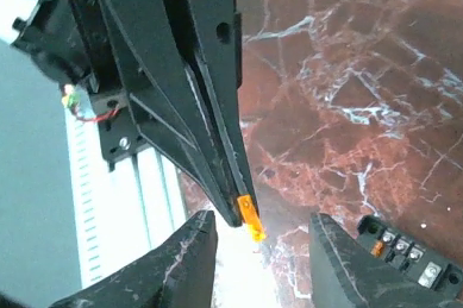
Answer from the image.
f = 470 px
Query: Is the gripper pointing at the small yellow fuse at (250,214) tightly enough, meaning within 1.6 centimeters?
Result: no
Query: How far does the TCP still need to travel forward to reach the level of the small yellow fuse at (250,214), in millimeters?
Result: 26
